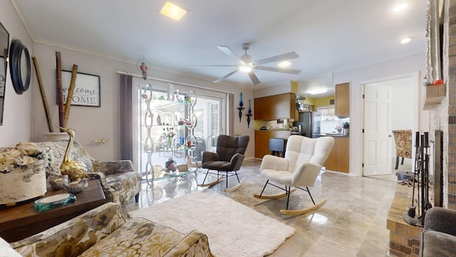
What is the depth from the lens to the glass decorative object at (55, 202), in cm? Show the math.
Opposite edges: (34, 207), (74, 195)
Actual span parallel to the image plane ~ 24.1 cm
Span in the image = sqrt((74 - 34)**2 + (207 - 195)**2) = 42 px
Focal length ~ 190 px
Depth = focal length * actual span / span in the image = 190 * 24.1 / 42 = 109.0 cm
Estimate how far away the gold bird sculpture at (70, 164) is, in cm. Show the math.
Opposite edges: (59, 127), (77, 181)
Actual span parallel to the image plane ~ 41.6 cm
Span in the image = sqrt((77 - 59)**2 + (181 - 127)**2) = 57 px
Depth = focal length * actual span / span in the image = 190 * 41.6 / 57 = 138.7 cm
